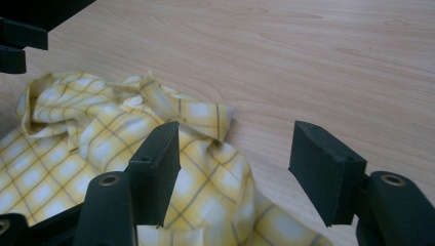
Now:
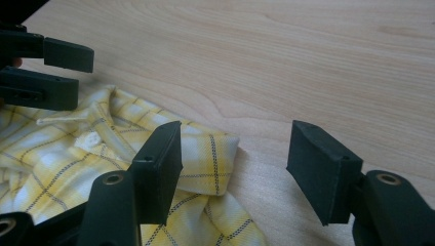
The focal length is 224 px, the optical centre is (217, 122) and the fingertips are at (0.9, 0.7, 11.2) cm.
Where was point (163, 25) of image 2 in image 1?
[181, 35]
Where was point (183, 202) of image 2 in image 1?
[196, 139]
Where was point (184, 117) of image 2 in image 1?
[195, 98]
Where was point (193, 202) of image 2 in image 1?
[202, 140]
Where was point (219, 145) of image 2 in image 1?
[221, 110]
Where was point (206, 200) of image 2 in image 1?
[211, 141]
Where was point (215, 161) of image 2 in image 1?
[218, 118]
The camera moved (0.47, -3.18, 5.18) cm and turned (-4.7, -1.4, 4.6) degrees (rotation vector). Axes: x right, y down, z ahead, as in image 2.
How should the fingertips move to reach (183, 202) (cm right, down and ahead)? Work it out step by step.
In image 1: (196, 139)
Lens distortion: small
Without the rotation = (196, 139) rotated by (4.7, 1.4, -4.6) degrees = (202, 122)
Parallax in y = 122 − 202 = -80 px
Pixels from centre = 122 − 122 = 0 px
Depth = (focal length × move down − pixels from centre × move ahead) ÷ parallax = (224 × (-3.18) − 0 × 5.18) ÷ (-80) = (-712.32 − 0) ÷ (-80) = -712.32 ÷ (-80) = 8.9 cm
Right of the camera = (x − centre x) × depth ÷ focal length = (183 − 217) × 8.9 ÷ 224 = -1.4 cm
Down from the camera = (y − centre y) × depth ÷ focal length = (202 − 122) × 8.9 ÷ 224 = 3.2 cm
From the fingertips = (right, down, depth) − fingertips = (-1.4, 3.2, 8.9) − (0.9, 0.7, 11.2) = (-2.3, 2.5, -2.3) cm
Between the fingers? maybe
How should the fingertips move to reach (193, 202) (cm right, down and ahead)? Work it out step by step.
In image 1: (202, 140)
Lens distortion: small
Without the rotation = (202, 140) rotated by (4.7, 1.4, -4.6) degrees = (208, 123)
Parallax in y = 123 − 202 = -79 px
Pixels from centre = 123 − 122 = 1 px
Depth = (focal length × move down − pixels from centre × move ahead) ÷ parallax = (224 × (-3.18) − 1 × 5.18) ÷ (-79) = (-712.32 − 5.18) ÷ (-79) = -717.5 ÷ (-79) = 9.1 cm
Right of the camera = (x − centre x) × depth ÷ focal length = (193 − 217) × 9.1 ÷ 224 = -1.0 cm
Down from the camera = (y − centre y) × depth ÷ focal length = (202 − 122) × 9.1 ÷ 224 = 3.2 cm
From the fingertips = (right, down, depth) − fingertips = (-1.0, 3.2, 9.1) − (0.9, 0.7, 11.2) = (-1.9, 2.5, -2.1) cm
Between the fingers? no
